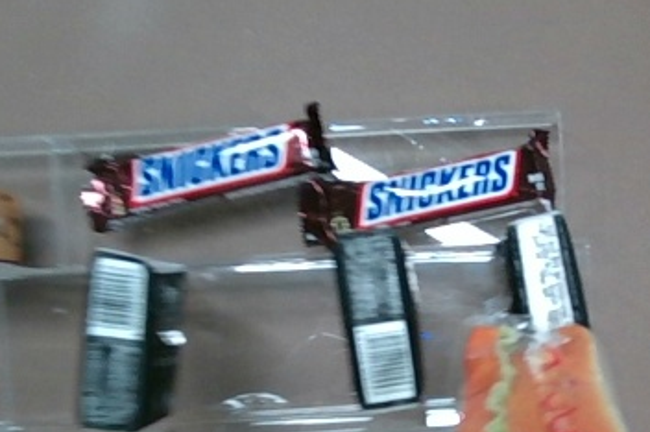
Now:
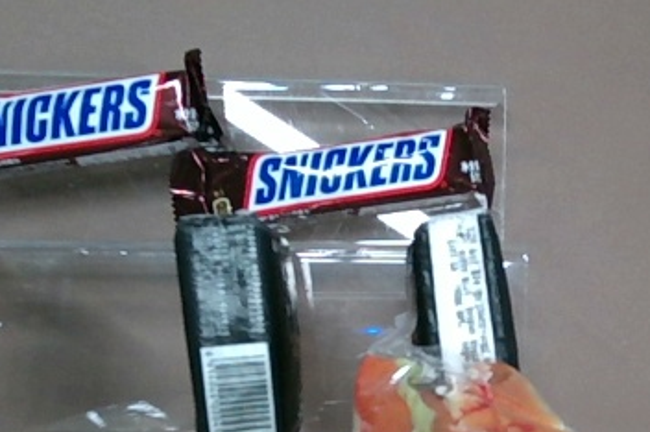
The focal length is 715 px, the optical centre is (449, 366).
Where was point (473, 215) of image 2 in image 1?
[549, 215]
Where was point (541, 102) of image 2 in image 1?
[589, 119]
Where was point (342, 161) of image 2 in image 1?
[433, 181]
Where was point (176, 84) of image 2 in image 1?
[300, 130]
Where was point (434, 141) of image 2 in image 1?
[506, 159]
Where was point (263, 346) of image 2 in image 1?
[402, 323]
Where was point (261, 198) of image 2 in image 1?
[371, 215]
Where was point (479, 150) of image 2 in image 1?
[541, 164]
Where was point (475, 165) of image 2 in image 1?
[539, 176]
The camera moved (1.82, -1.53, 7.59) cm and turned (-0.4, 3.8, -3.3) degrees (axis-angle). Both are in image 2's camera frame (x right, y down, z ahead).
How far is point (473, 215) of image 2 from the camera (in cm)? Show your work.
Match in image 1: (549, 215)
Lens distortion: small
Corrected for the turn = (549, 215) rotated by (0.4, -3.8, 3.3) degrees = (510, 216)
Shift in x = 510 - 473 = 37 px
Pixels from centre = 510 - 449 = 61 px
Depth = (focal length × move right - pixels from centre × move ahead) / shift = (715 × 1.82 - 61 × 7.59) / 37 = (1301.3 - 462.99) / 37 = 838.31 / 37 = 22.7 cm
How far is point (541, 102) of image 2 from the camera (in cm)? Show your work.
Match in image 1: (589, 119)
Lens distortion: small
Corrected for the turn = (589, 119) rotated by (0.4, -3.8, 3.3) degrees = (555, 123)
Shift in y = 123 - 102 = 21 px
Pixels from centre = 123 - 366 = -243 px
Depth = (focal length × move down - pixels from centre × move ahead) / shift = (715 × (-1.53) - (-243) × 7.59) / 21 = (-1093.95 - (-1844.37)) / 21 = 750.42 / 21 = 35.7 cm
